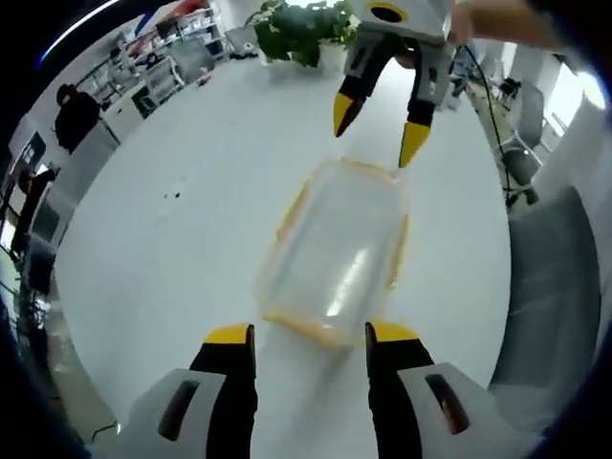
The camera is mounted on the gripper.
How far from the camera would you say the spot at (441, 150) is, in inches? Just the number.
12.8
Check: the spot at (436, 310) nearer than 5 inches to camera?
No
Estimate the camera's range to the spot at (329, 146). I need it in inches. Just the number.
13.0
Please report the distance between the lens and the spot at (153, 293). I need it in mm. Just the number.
223
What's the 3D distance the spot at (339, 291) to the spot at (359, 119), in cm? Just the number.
34.1
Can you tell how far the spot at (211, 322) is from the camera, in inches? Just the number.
8.2
